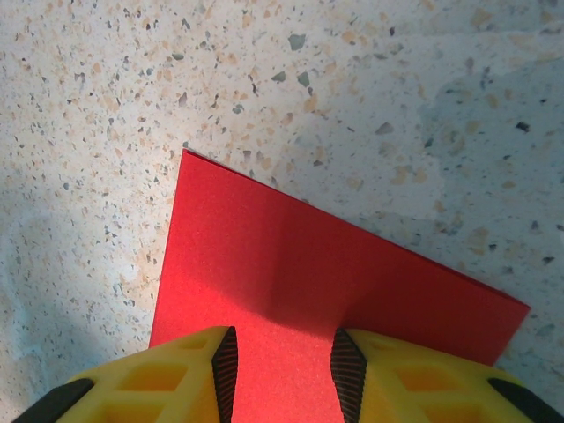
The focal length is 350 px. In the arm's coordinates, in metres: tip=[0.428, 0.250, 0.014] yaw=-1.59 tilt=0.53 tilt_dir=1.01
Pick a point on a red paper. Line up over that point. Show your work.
Red paper: at (259, 262)
Going straight down, the gripper lands at: (297, 333)
Offset right in the image ≈ -0.011 m
Offset up in the image ≈ 0.020 m
Image right, in the arm's axes = (cos(yaw), sin(yaw)) = (cos(-1.59), sin(-1.59)) = (-0.019, -1.000)
Image up, in the arm's axes = (-sin(yaw), cos(yaw)) = (1.000, -0.019)
Move = offset right × image right + offset up × image up = -0.011 × (-0.019, -1.000) + 0.020 × (1.000, -0.019) = (0.020, 0.011) m
New position = tip + move = (0.428, 0.250) + (0.020, 0.011) = (0.448, 0.261) m
Distance to move = √(0.020² + 0.011²) = 0.023 m
Lined up to begin with (within 0.02 m)? 0.023 ≥ 0.02, so no
